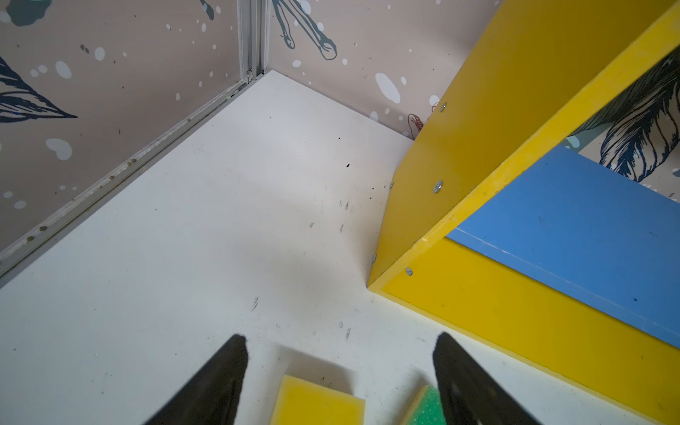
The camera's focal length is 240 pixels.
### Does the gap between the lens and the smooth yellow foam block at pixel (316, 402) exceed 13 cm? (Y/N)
Y

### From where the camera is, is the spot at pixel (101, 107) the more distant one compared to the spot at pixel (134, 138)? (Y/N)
N

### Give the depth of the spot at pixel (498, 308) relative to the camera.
Approx. 29.9 cm

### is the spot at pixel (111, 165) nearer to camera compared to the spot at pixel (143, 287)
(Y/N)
N

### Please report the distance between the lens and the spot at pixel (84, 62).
Approx. 24.6 cm

